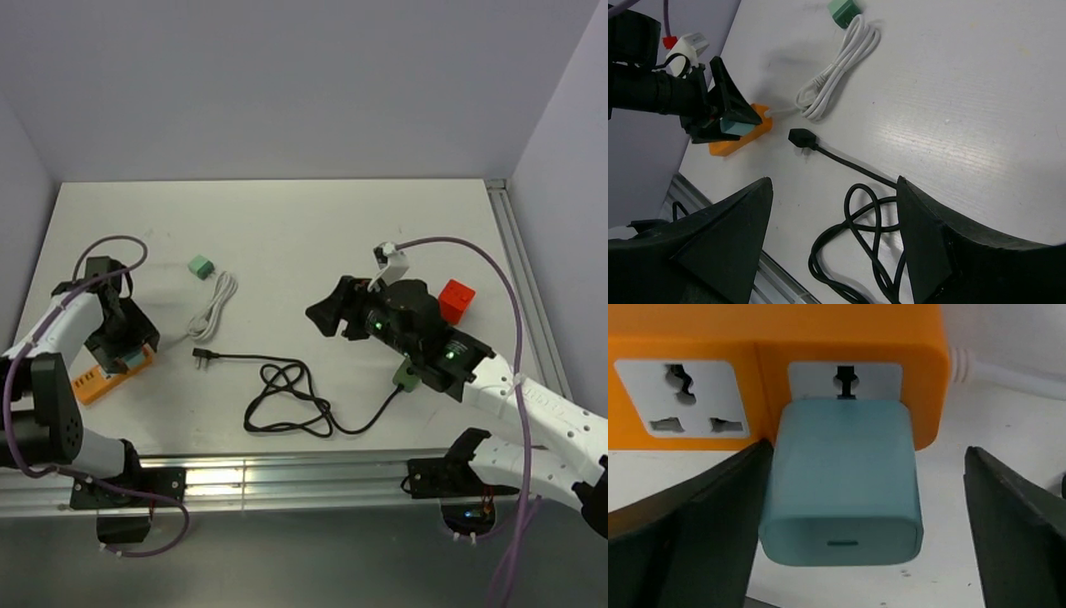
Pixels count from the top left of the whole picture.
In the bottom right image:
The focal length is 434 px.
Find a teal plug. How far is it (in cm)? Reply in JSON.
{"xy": [842, 483], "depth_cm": 11.0}
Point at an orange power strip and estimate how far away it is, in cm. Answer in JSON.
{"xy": [699, 323], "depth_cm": 11.9}
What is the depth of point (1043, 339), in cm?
16.1
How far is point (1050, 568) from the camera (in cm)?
7.1
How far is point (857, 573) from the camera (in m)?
0.261
